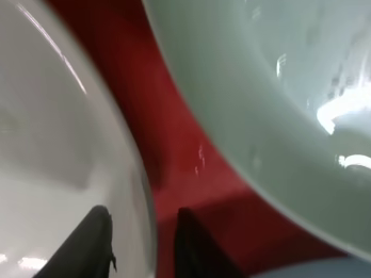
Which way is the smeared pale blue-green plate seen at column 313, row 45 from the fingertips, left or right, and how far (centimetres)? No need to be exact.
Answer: right 4
